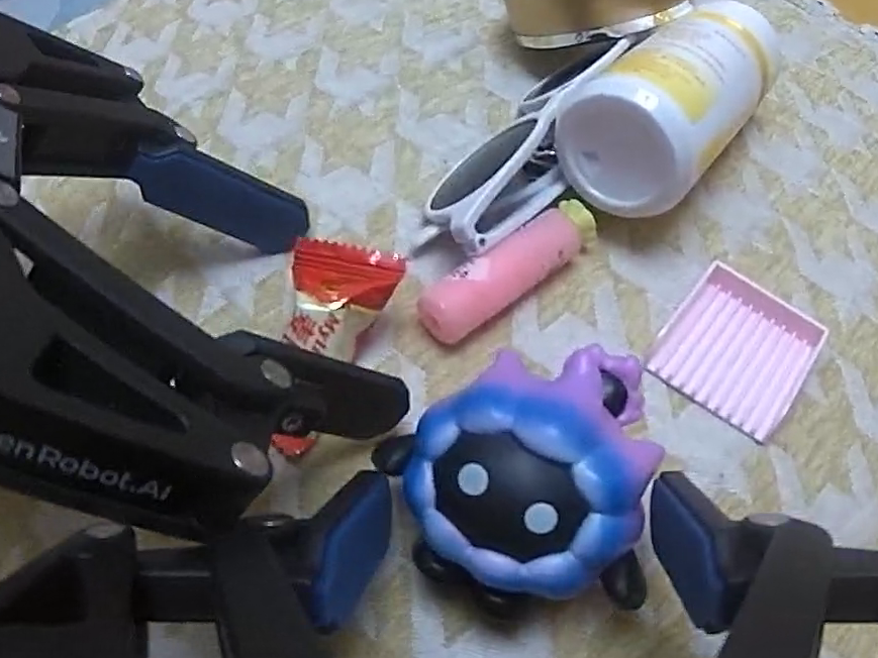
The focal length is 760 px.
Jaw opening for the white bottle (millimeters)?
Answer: around 42 mm
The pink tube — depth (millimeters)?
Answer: around 206 mm
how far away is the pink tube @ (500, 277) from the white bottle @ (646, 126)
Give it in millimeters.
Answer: around 58 mm
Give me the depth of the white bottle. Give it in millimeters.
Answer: around 203 mm
